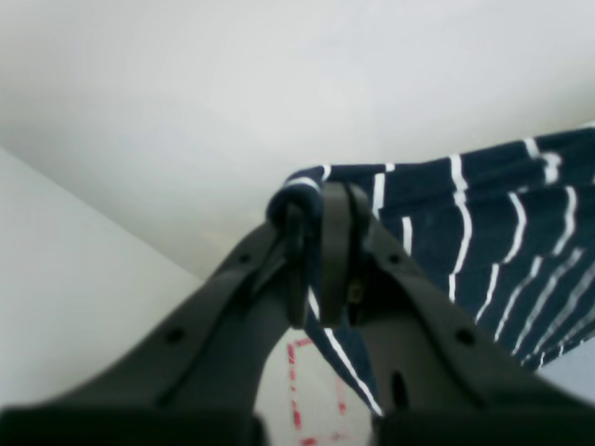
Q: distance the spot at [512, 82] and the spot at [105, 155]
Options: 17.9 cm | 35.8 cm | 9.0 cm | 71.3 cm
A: 71.3 cm
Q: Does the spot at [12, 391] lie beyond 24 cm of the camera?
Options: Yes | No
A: Yes
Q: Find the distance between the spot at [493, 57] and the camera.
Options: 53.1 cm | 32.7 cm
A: 53.1 cm
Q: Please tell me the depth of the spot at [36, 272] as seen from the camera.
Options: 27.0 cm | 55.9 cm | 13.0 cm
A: 55.9 cm
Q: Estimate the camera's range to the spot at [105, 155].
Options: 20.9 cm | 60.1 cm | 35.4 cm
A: 60.1 cm
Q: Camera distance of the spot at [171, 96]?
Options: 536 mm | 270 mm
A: 536 mm
